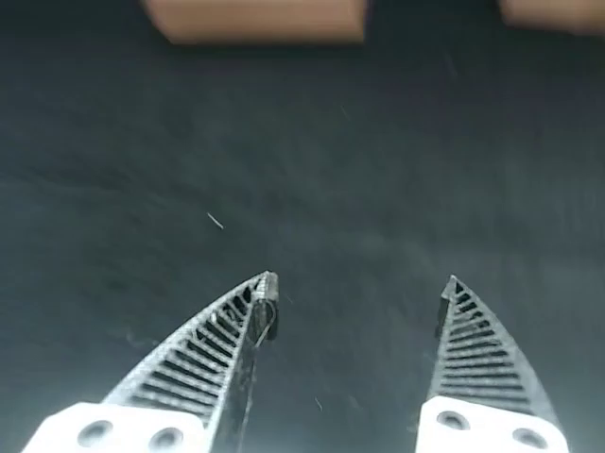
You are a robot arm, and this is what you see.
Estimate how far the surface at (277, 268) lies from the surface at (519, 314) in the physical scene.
About 5.6 in
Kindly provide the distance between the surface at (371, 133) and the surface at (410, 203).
About 2.3 in
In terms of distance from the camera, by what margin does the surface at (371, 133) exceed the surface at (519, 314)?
About 2.0 in
